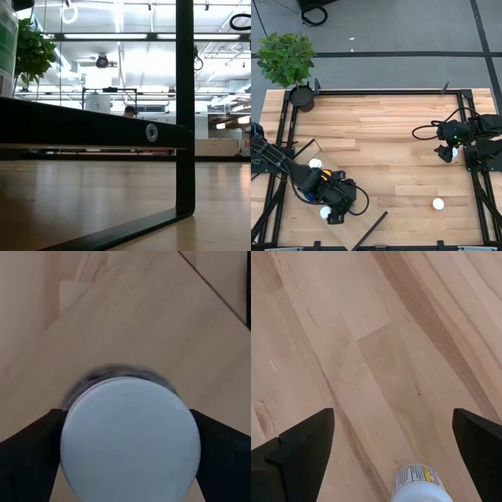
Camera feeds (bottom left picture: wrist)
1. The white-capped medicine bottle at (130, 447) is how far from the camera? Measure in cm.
about 8.3 centimeters
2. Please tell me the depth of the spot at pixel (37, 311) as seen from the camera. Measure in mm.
about 212 millimeters
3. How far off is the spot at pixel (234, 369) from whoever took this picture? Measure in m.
about 0.199 meters
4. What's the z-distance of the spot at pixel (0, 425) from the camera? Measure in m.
about 0.170 meters
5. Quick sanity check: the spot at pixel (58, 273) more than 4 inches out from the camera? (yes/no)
yes
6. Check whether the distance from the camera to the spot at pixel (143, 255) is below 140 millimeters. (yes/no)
no
